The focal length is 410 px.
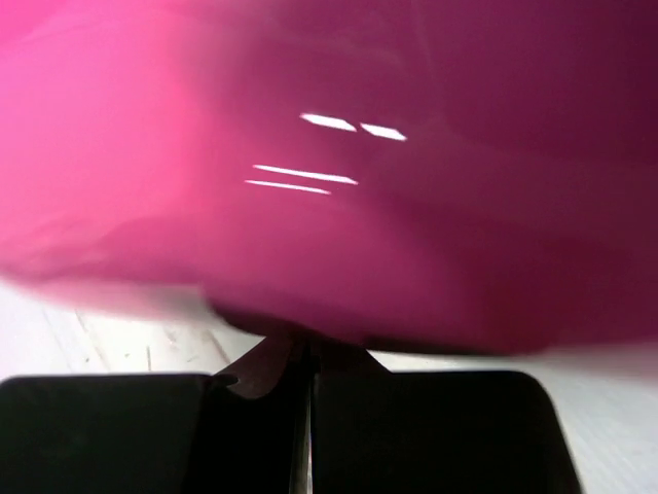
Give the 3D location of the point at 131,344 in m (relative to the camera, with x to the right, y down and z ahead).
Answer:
(-0.151, 0.071, 0.305)

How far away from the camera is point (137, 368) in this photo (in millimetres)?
301

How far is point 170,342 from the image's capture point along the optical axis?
11.43 inches

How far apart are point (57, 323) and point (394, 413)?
0.391 m

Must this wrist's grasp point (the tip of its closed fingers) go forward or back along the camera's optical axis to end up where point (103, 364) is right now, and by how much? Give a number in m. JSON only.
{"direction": "forward", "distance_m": 0.166}

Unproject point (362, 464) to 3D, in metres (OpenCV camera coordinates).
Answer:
(0.002, 0.016, 0.029)

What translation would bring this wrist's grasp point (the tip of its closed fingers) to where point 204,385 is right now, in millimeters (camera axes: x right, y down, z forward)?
(-5, -8, -115)

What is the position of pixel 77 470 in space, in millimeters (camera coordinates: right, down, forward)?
(-19, 16, 29)

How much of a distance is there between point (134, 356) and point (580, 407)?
289 millimetres

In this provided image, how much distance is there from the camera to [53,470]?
0.030m

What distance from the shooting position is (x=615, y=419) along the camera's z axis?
0.189 metres

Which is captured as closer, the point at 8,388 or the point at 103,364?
the point at 8,388

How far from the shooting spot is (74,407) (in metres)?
0.032

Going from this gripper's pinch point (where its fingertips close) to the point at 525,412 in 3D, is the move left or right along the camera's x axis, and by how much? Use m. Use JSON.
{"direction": "right", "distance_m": 0.020}

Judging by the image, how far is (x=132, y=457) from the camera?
30mm

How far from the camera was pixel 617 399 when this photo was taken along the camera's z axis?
18.9cm

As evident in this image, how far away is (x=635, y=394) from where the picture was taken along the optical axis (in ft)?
0.610

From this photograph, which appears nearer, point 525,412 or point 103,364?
point 525,412

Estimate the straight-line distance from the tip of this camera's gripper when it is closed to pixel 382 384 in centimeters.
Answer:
11.6

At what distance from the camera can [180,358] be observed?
11.25 inches

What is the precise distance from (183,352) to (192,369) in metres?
0.014
